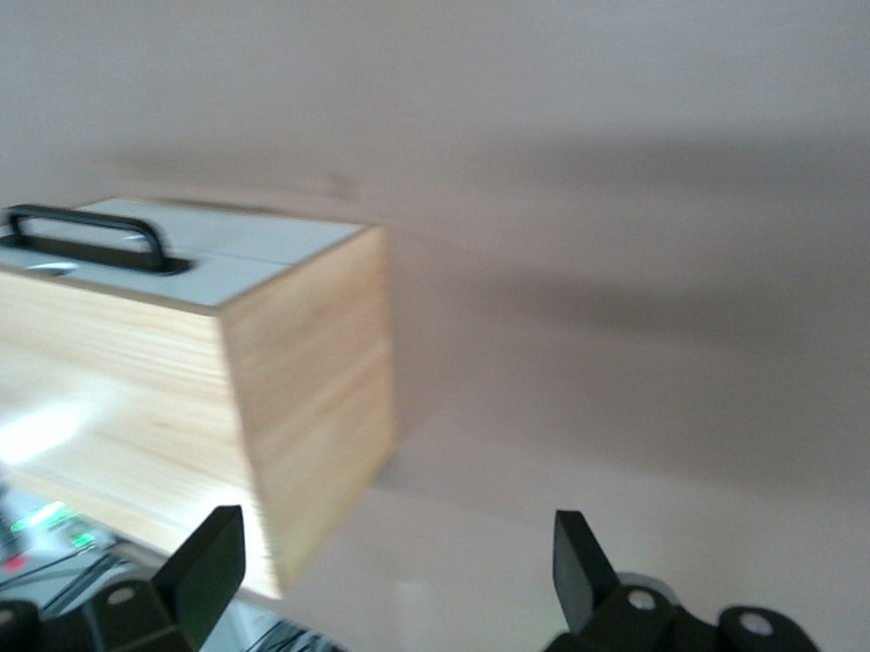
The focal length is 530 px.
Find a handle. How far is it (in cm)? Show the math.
Pixel: (155, 261)
Opposite edges: (94, 261), (102, 214)
Size in pixels = sqrt((102 - 94)^2 + (261 - 214)^2) = 48 px
Real size ≈ 3.6 cm
Depth = focal length * real size / size in pixels = 530 * 3.6 / 48 = 39.8 cm
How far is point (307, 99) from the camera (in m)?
0.445
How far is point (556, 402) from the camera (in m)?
0.475
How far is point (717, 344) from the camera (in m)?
0.395
